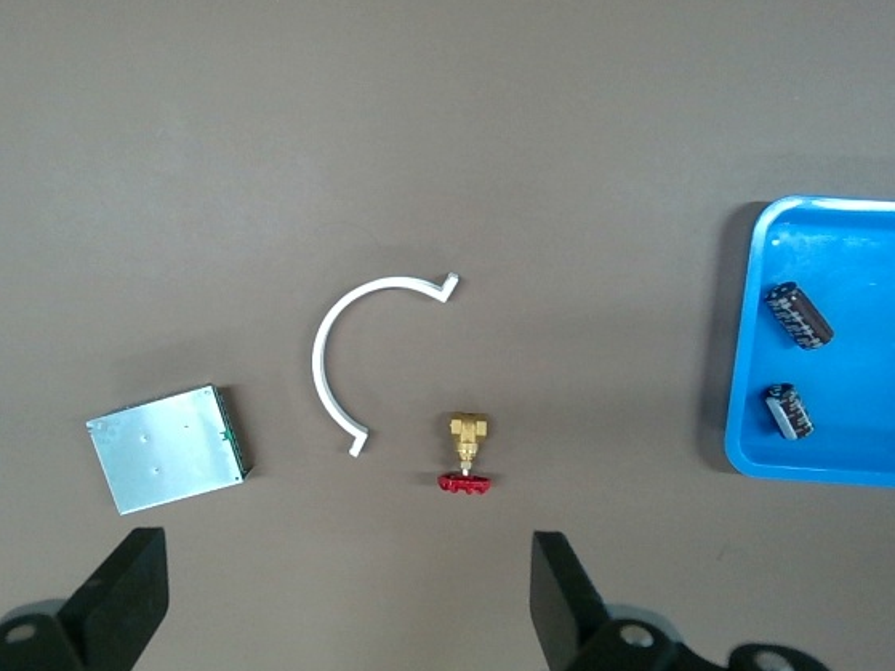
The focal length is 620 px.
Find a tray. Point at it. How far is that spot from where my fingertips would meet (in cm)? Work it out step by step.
Where the fingertips would meet: at (348, 565), depth: about 16.4 cm
Tray: at (815, 466), depth: about 58.1 cm
Ahead = object depth - fingertip depth = 58.1 - 16.4 = 41.7 cm
Right of the fingertips: about 41.4 cm
Down from the fingertips: about 6.7 cm
Distance = sqrt(ahead^2 + right^2 + down^2) = sqrt(41.7^2 + 41.4^2 + 6.7^2) = 59.1 cm
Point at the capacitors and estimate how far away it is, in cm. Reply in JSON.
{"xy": [798, 311], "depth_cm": 56.1}
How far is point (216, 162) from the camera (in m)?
0.595
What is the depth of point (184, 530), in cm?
64.1
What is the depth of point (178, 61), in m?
0.585
